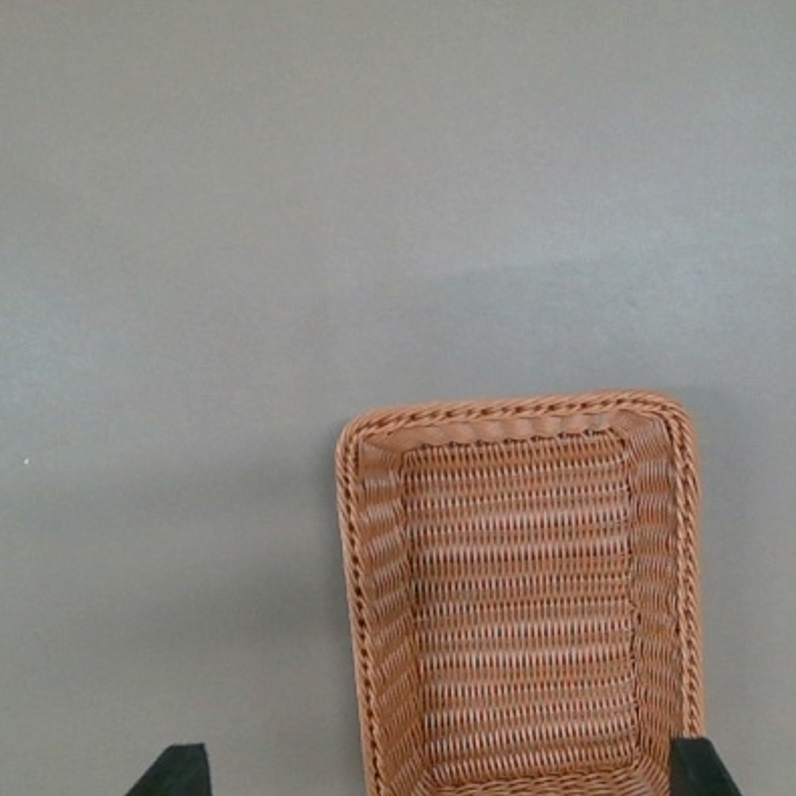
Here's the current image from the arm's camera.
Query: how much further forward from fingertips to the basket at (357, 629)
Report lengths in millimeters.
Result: 380 millimeters
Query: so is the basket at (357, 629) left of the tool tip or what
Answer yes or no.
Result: yes
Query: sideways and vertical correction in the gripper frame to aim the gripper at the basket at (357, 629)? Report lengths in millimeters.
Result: 81 millimeters to the left, 97 millimeters down
